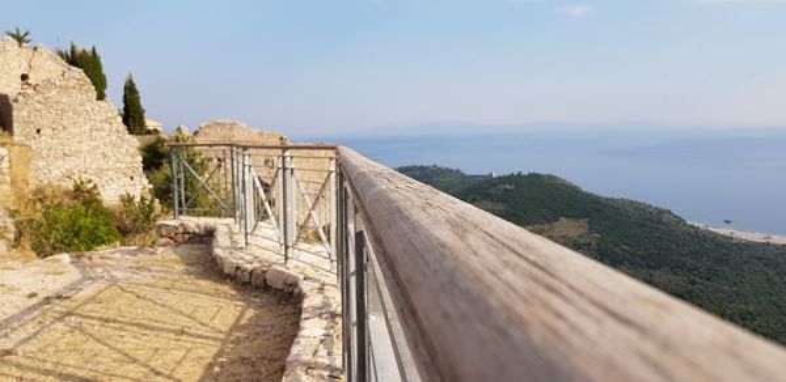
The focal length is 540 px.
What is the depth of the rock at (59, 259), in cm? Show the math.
Opposite edges: (44, 259), (71, 259)
Actual span ≈ 28.8 cm
Apparent span = 71 − 44 = 27 px
Depth = focal length × actual span ÷ apparent span = 540 × 28.8 ÷ 27 = 576.0 cm
